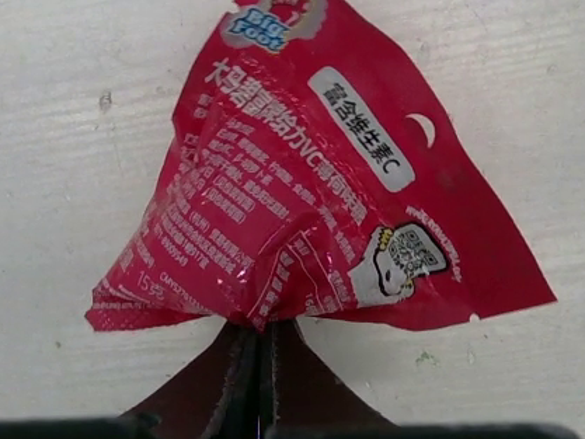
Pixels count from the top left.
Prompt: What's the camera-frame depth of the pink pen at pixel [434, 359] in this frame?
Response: not in view

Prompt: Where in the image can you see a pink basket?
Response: not in view

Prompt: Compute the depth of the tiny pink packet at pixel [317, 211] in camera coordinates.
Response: 11.9 cm

